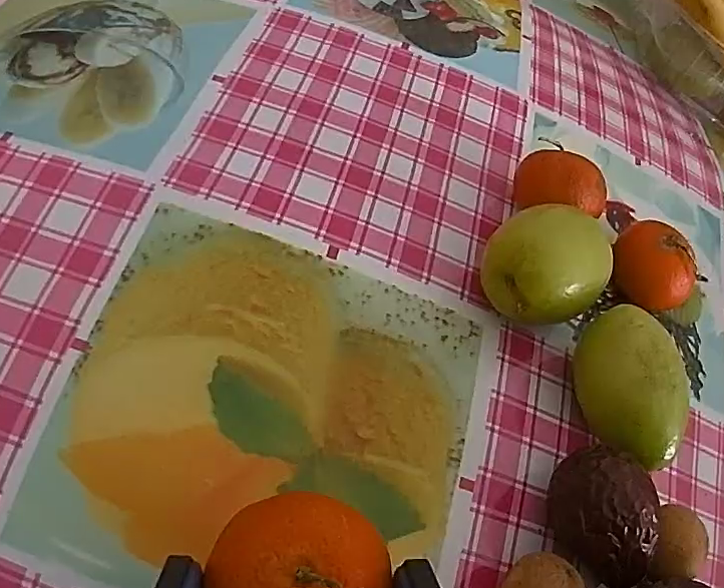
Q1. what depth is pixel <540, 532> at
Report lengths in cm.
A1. I'd estimate 17.3 cm.

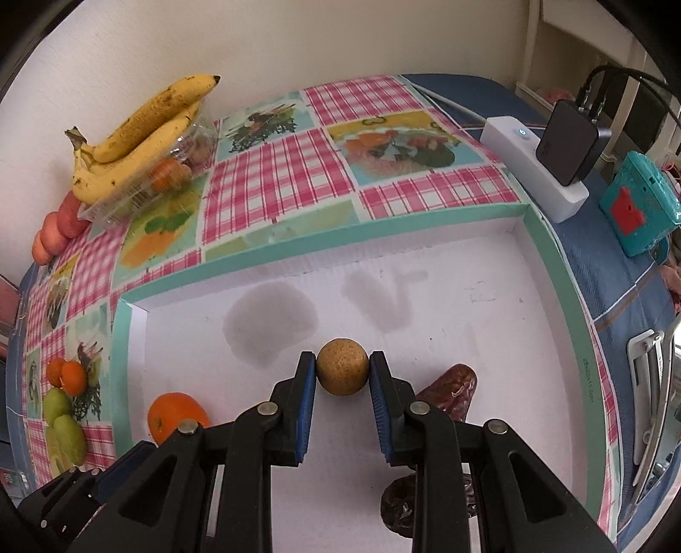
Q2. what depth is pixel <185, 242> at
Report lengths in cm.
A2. I'd estimate 18.5 cm.

